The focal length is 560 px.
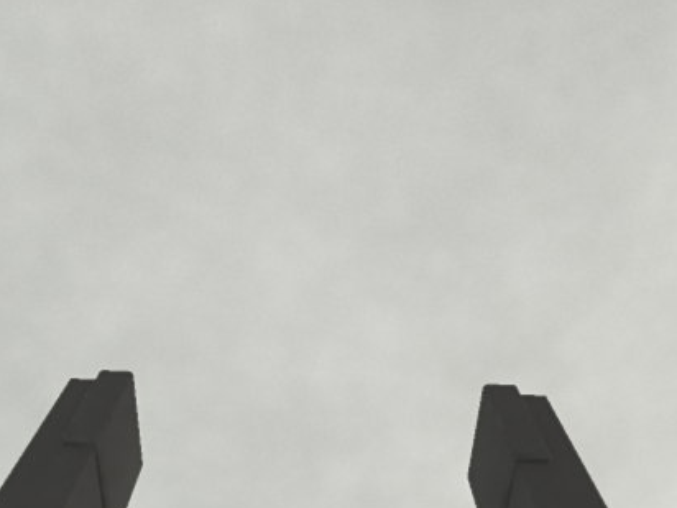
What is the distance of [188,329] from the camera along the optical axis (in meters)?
0.185

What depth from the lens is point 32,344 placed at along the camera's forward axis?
0.182 metres

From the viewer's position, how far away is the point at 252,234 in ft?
0.566

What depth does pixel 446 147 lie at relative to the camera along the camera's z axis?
166 mm

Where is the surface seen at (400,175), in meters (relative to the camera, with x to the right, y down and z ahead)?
(0.019, -0.024, 0.169)

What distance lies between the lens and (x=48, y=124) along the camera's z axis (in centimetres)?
15.2

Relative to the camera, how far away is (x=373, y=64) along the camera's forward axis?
0.154 metres

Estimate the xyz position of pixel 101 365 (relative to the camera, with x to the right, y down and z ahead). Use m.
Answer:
(-0.080, 0.037, 0.188)

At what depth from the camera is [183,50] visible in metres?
0.147

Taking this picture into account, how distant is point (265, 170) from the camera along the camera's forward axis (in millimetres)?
164

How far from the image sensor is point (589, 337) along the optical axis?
0.201m
